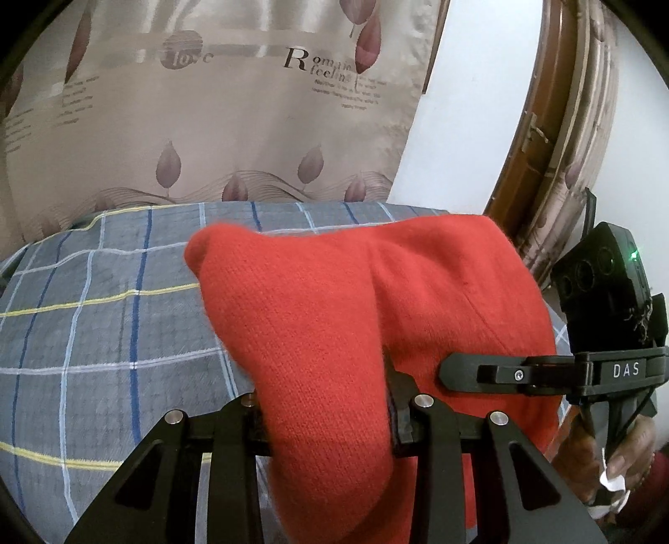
30 cm: is pixel x=253, y=146 farther than that from the camera? yes
Along the viewing direction, how far away is pixel x=131, y=262? [centimetres] 29.9
Is the red knitted garment @ x=335, y=327 located more distant from the camera compared to pixel x=534, y=175? no
Is pixel x=441, y=362 nearer than 5 cm to the camera or not? no
What's the 3D distance pixel x=131, y=262 to the red knitted garment @ x=335, y=327? [centimetres] 38.1
What depth would a depth sensor at the camera report for pixel x=307, y=75? [centimetres] 33.4
Camera-to-pixel x=286, y=337 range? [centimetres] 7.7
Looking at this photo, what's the depth of pixel x=227, y=198? [centimetres] 47.1
